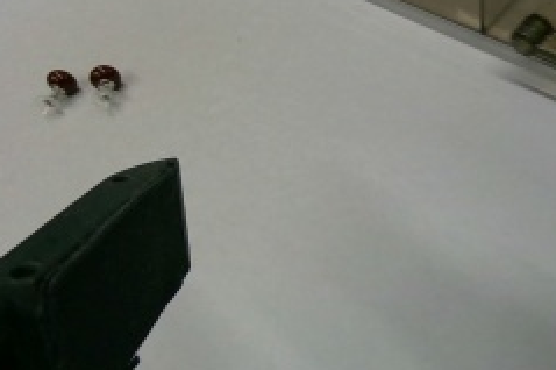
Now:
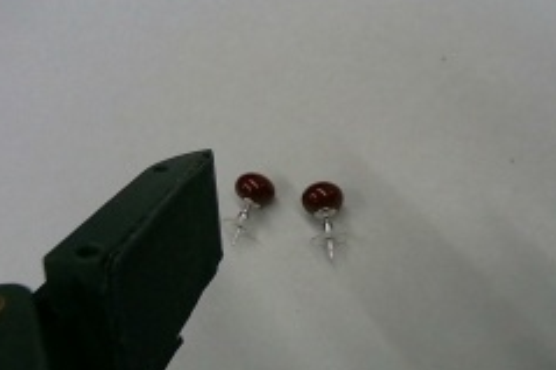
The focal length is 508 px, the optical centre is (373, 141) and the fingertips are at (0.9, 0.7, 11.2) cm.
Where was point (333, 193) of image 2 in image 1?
[112, 72]
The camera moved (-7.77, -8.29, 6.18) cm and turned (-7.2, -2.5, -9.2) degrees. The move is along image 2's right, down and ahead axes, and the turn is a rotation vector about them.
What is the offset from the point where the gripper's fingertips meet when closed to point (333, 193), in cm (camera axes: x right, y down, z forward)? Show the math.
In image 1: (112, 72)
Lens distortion: small
Corrected for the turn = (112, 72) rotated by (7.2, 2.5, 9.2) degrees = (151, -32)
Parallax in y = -32 - 193 = -225 px
Pixels from centre = -32 - 141 = -173 px
Depth = (focal length * move down - pixels from centre * move ahead) / parallax = (508 * (-8.29) - (-173) * 6.18) / (-225) = (-4211.32 - (-1069.14)) / (-225) = -3142.18 / (-225) = 14.0 cm
Right of the camera = (x - centre x) * depth / focal length = (333 - 373) * 14.0 / 508 = -1.1 cm
Down from the camera = (y - centre y) * depth / focal length = (193 - 141) * 14.0 / 508 = 1.4 cm
Offset = (right, down, depth) - fingertips = (-1.1, 1.4, 14.0) - (0.9, 0.7, 11.2) = (-2.0, 0.7, 2.8) cm
Between the fingers? no
